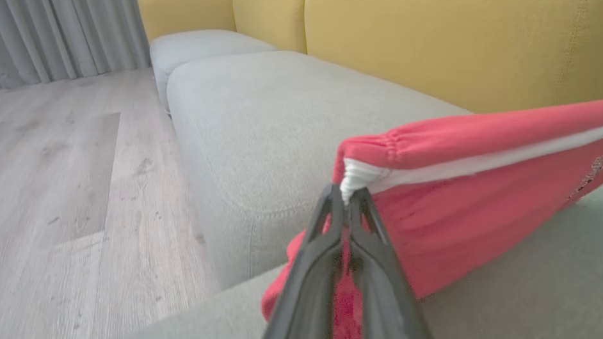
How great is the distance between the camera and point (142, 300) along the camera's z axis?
2.393ft

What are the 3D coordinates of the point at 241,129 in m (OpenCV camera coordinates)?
(-0.108, -0.073, 0.591)

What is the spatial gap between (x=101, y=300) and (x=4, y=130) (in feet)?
5.460

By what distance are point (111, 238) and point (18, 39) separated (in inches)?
109.64

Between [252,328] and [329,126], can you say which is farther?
[329,126]

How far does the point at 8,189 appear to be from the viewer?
48.87 inches

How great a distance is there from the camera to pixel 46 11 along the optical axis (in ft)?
8.782

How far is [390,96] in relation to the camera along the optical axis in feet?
2.245

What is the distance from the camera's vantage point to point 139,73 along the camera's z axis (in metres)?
2.852

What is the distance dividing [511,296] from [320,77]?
731mm

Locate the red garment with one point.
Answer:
(497, 193)

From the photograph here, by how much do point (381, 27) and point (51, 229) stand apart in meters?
1.146

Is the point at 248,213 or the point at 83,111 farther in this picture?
the point at 83,111

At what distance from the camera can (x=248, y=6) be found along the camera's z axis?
199.8cm

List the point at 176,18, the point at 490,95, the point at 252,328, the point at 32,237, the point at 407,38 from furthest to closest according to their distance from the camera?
the point at 176,18
the point at 32,237
the point at 407,38
the point at 490,95
the point at 252,328

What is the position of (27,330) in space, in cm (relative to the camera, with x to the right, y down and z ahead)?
(-56.3, 33.2, 68.9)

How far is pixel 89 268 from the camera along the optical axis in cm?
83.4

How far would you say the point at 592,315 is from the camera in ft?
0.585
